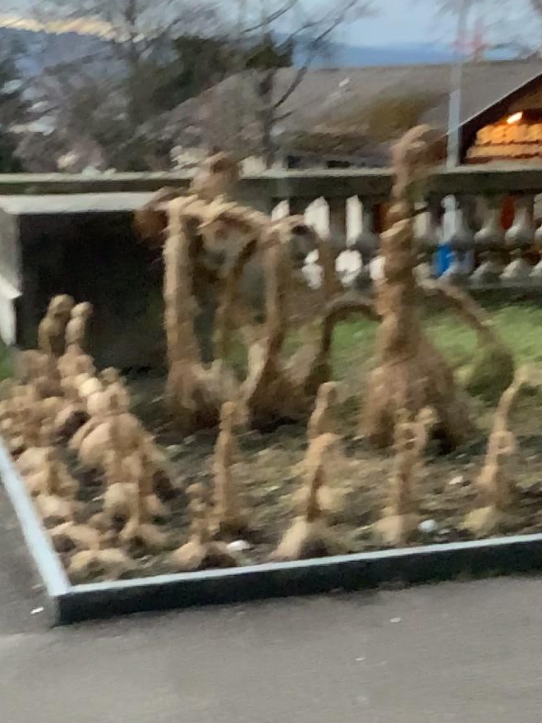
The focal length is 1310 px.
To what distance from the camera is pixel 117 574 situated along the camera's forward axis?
402cm

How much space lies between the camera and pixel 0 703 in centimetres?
324

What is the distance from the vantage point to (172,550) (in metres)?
4.24

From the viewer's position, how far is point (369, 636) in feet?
12.1

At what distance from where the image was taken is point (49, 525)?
4.44 m

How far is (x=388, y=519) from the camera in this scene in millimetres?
4514
